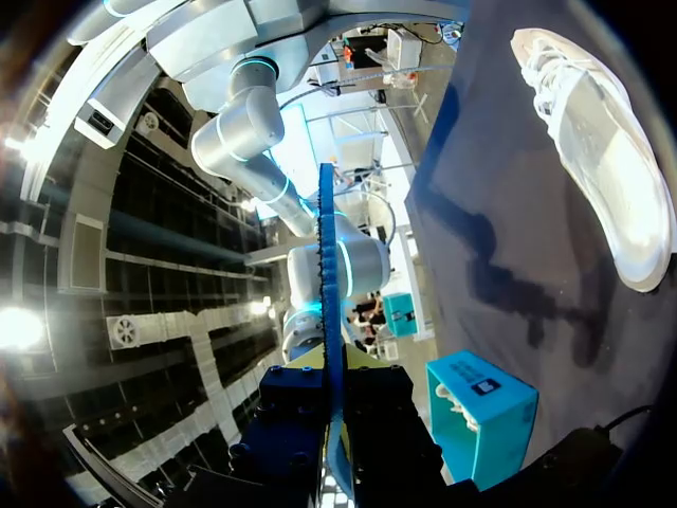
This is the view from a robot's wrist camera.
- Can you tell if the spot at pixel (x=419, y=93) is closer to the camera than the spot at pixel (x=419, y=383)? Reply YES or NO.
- YES
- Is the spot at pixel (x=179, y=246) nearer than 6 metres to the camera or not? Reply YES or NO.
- YES
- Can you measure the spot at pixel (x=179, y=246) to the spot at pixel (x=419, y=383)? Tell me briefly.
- Roughly 6.29 metres.
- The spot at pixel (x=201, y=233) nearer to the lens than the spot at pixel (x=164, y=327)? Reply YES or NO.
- NO
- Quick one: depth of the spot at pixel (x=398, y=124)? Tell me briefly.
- Depth: 2.57 metres.
